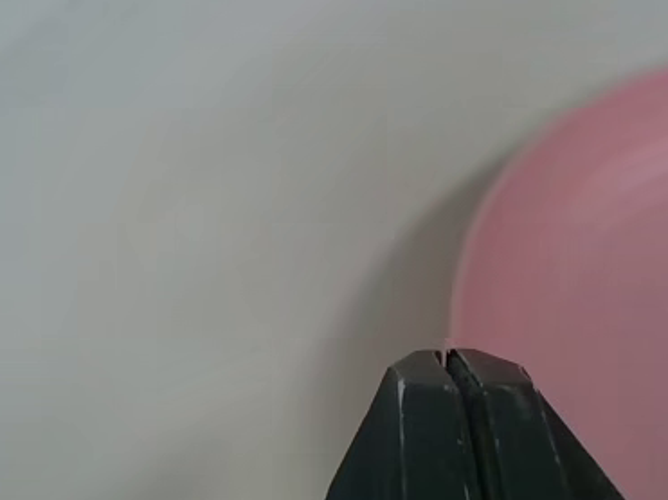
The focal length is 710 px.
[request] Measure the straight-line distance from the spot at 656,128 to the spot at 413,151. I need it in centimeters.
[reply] 6.6
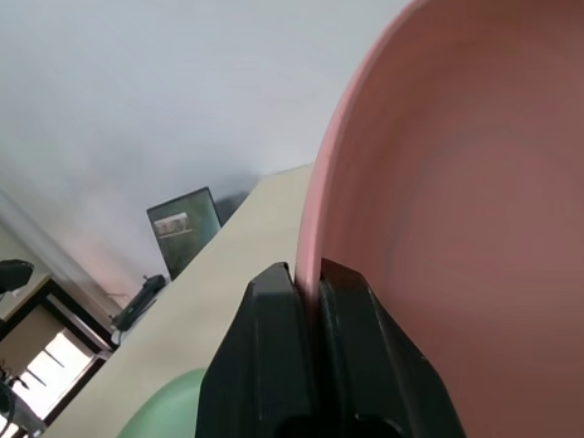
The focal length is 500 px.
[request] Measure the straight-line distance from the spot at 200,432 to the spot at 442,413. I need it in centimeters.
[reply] 3.2
